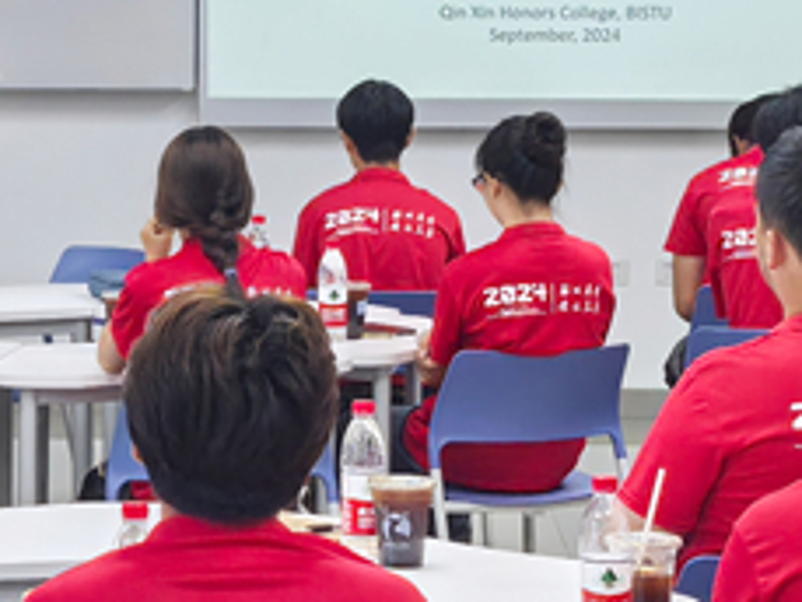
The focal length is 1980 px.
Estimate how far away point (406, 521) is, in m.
2.854
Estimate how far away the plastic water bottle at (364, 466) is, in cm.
291.0
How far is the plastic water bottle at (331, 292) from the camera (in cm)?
475.4
